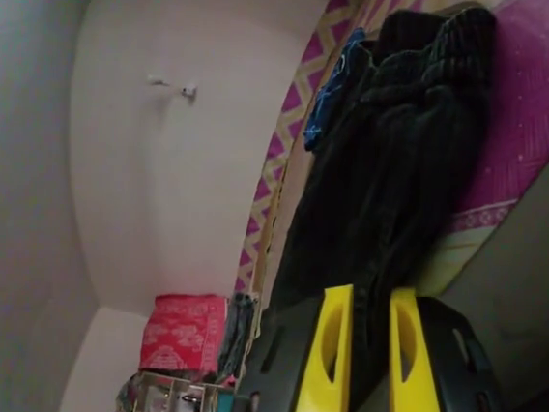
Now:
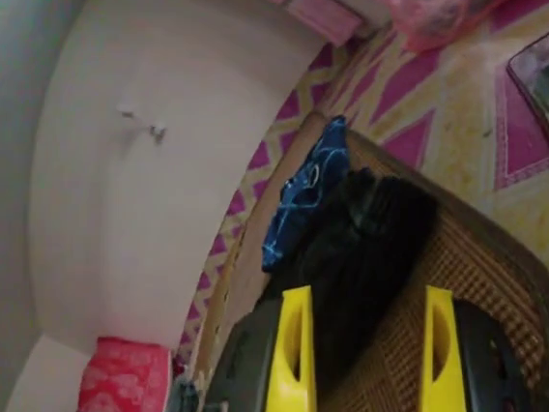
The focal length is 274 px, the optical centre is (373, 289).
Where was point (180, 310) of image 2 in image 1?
[232, 257]
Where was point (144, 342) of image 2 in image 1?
[200, 294]
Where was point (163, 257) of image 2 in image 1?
[211, 209]
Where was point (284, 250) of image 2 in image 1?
[321, 127]
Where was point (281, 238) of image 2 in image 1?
[318, 121]
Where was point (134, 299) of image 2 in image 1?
[187, 254]
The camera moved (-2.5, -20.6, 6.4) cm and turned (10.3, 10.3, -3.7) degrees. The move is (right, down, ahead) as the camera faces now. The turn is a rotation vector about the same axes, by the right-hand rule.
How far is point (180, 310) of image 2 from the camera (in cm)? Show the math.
Same point in image 1: (232, 257)
Lens distortion: too large to triangulate
Depth by eye ≈ 255.2 cm
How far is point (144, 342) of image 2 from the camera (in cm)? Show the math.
Same point in image 1: (200, 294)
Lens distortion: too large to triangulate
Depth by eye ≈ 267.0 cm
